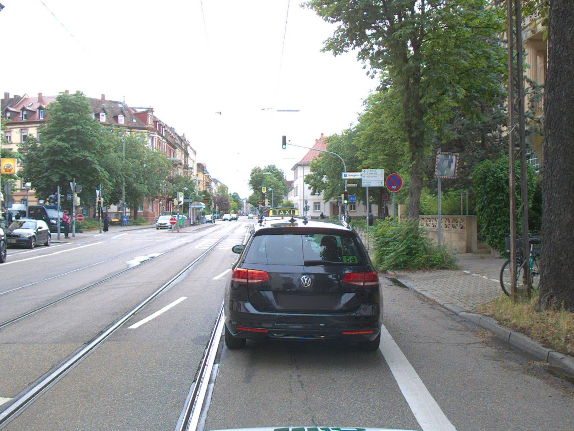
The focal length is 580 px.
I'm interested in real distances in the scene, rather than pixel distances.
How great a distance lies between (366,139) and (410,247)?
97.1 ft

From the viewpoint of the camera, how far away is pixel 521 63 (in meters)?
9.43

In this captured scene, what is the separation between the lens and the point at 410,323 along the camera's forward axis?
8.61m

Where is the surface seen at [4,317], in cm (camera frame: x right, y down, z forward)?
(-438, 151, 901)

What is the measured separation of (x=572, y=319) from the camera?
759cm

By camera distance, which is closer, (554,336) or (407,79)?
(554,336)

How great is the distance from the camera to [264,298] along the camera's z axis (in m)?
5.78

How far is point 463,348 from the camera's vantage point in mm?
7141

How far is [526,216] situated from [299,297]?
210 inches

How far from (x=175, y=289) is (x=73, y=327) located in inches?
165

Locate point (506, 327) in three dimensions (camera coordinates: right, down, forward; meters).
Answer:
(3.03, 1.47, 7.99)

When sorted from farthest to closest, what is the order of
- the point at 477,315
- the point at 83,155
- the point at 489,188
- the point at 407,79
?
the point at 83,155
the point at 489,188
the point at 407,79
the point at 477,315

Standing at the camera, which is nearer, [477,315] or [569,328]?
[569,328]

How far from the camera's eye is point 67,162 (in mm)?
56051

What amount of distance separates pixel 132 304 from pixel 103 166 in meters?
56.6

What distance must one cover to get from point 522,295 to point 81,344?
6263 millimetres

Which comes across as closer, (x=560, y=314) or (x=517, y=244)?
(x=560, y=314)

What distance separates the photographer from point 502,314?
8.50 m

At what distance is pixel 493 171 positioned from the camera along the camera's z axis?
755 inches

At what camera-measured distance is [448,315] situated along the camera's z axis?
9.49 m

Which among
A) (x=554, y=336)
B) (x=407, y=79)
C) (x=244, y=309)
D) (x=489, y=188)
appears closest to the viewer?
(x=244, y=309)

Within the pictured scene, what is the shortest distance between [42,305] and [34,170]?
58408 millimetres

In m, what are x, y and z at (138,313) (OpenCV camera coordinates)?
(-2.37, 1.48, 9.27)
